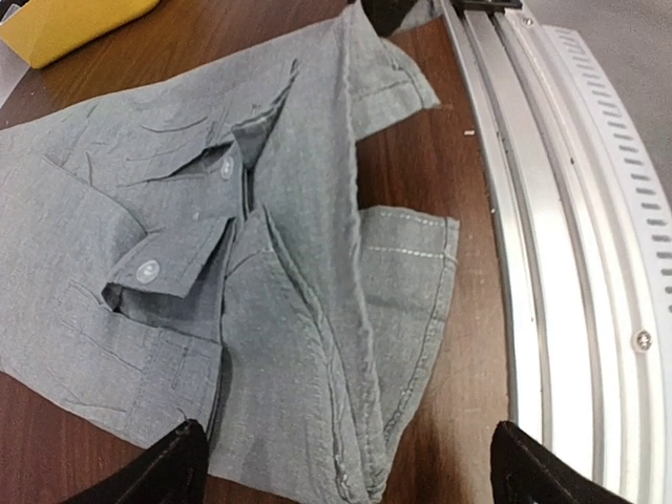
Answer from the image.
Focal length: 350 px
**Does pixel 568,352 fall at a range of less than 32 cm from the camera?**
yes

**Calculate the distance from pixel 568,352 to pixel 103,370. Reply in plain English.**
A straight line from pixel 568,352 to pixel 103,370 would be 241 mm long.

